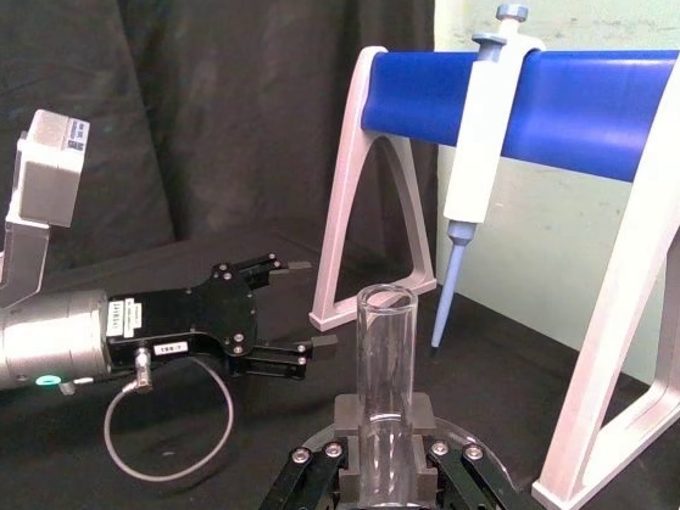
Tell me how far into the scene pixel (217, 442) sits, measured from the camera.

37.2 cm.

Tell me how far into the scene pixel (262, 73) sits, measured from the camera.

72.0 cm.

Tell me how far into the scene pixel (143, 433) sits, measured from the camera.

38.2 cm.

